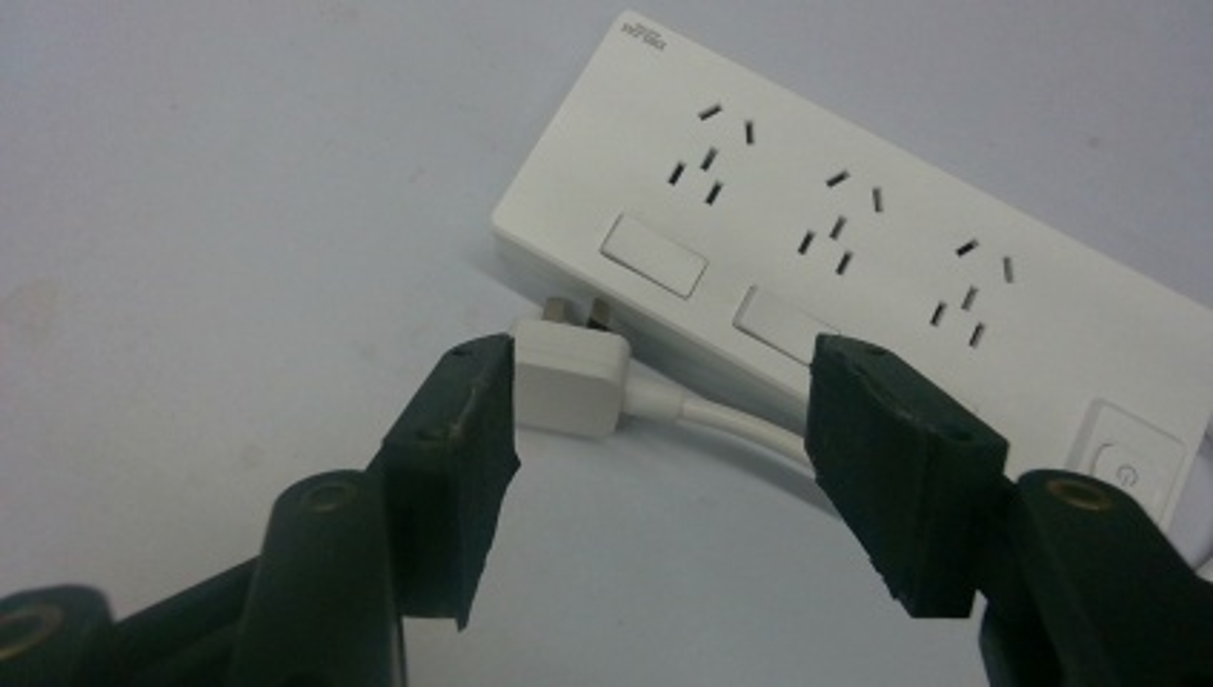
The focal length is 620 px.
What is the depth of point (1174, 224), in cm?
21.5
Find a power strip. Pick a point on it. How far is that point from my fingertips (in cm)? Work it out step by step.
Where the fingertips would meet: at (654, 379), depth ≈ 11.2 cm
Power strip: at (710, 207), depth ≈ 18.6 cm
Forward = object depth − fingertip depth = 18.6 − 11.2 = 7.4 cm
Right of the fingertips ≈ 2.3 cm
Down from the fingertips ≈ -4.7 cm
Straight-line distance = √(forward² + right² + down²) = √(7.4² + 2.3² + (-4.7)²) = 9.1 cm
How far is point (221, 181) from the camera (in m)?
0.211
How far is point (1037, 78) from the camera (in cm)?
22.4
